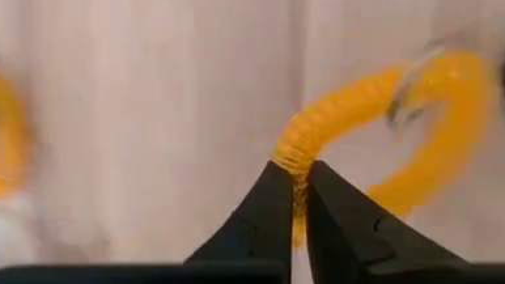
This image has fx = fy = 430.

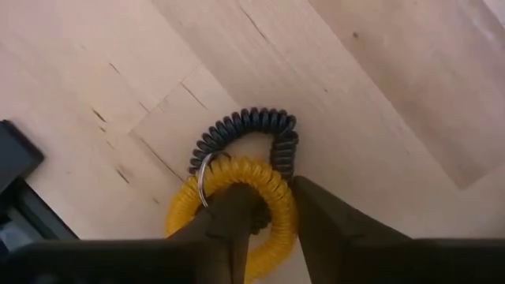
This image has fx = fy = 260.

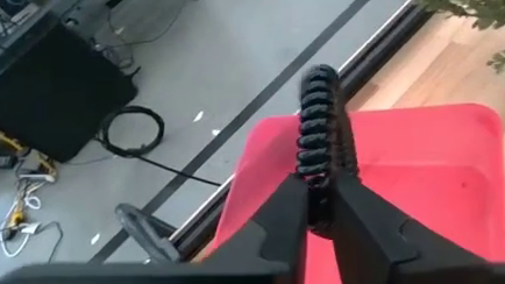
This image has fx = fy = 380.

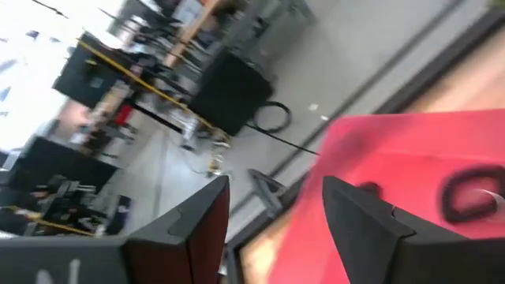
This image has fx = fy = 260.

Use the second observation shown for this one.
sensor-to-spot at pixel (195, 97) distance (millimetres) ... 108
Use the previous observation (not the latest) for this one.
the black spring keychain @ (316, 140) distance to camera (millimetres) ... 100
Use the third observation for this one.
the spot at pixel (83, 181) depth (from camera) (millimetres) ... 2045
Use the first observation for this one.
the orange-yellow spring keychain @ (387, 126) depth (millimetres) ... 165
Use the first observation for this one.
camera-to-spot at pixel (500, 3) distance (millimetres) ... 144
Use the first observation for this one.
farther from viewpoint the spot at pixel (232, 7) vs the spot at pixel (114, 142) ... spot at pixel (114, 142)
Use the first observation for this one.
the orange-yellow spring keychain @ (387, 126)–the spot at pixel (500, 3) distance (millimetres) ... 59
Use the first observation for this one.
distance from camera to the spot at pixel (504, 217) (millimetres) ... 162
